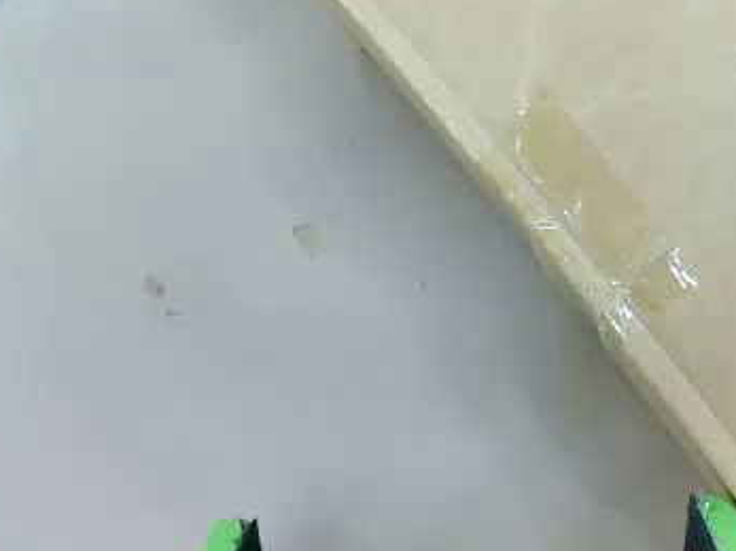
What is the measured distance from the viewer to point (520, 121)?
0.137 metres

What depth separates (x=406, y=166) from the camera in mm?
254

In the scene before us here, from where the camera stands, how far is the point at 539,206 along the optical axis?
0.456 feet

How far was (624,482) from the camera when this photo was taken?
0.730ft

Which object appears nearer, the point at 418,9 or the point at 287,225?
the point at 418,9

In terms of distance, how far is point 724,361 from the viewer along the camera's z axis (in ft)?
0.399

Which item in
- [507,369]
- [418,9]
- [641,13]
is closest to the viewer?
[641,13]

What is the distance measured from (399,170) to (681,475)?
0.135 metres

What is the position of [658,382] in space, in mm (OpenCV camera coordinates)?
(52, 19, 130)

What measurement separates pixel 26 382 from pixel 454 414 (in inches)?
6.60

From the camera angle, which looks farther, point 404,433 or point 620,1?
point 404,433

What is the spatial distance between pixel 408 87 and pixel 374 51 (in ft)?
0.040

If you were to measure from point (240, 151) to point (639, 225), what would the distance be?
0.174m

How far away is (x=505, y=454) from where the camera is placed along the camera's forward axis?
233mm

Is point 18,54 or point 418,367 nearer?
point 418,367

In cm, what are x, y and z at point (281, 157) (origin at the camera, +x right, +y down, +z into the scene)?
(-3.1, -4.1, 26.6)

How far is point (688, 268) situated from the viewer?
12.3 centimetres

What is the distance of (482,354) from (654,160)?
0.412 ft

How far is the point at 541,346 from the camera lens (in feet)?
0.771

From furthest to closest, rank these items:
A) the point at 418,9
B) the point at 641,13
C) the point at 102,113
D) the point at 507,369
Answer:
the point at 102,113 → the point at 507,369 → the point at 418,9 → the point at 641,13

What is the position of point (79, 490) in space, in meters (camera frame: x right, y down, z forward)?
(-0.109, 0.080, 0.269)

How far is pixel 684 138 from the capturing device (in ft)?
0.389

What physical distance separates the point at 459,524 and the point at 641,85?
0.522 ft
